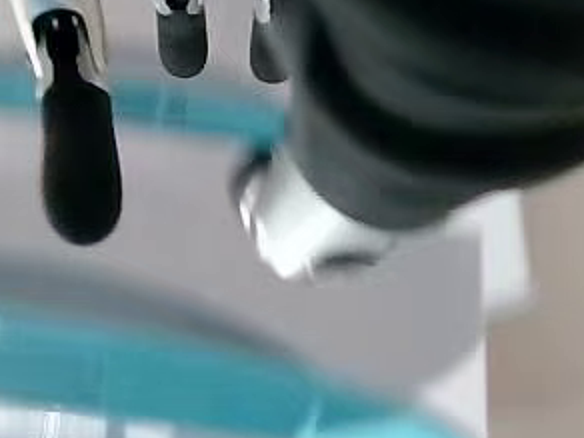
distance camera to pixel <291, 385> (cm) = 23.7
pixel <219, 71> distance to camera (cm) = 48.5
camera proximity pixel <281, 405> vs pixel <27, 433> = pixel <281, 405>
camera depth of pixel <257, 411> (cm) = 23.3
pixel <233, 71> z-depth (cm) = 48.7
